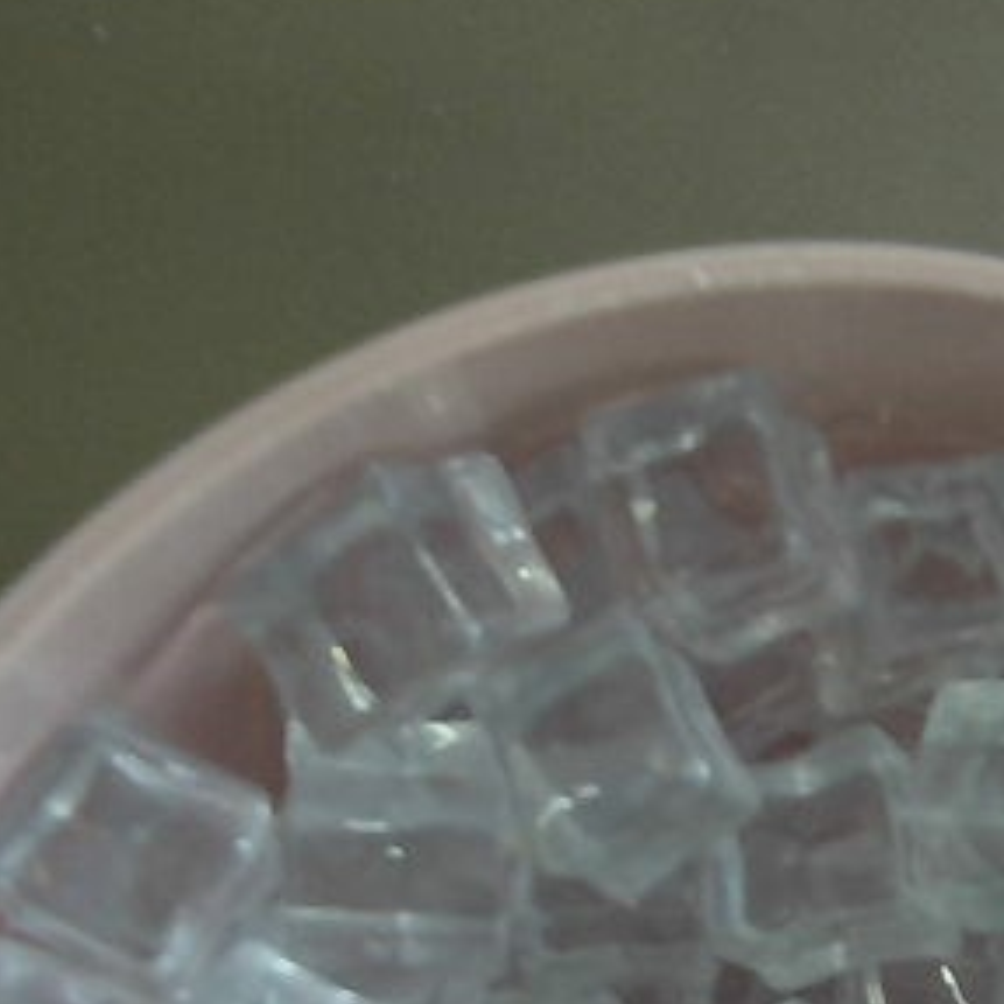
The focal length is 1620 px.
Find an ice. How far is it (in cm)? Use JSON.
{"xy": [120, 851], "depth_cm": 15.5}
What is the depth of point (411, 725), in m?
0.164
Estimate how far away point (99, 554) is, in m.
0.137
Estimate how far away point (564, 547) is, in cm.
16.6
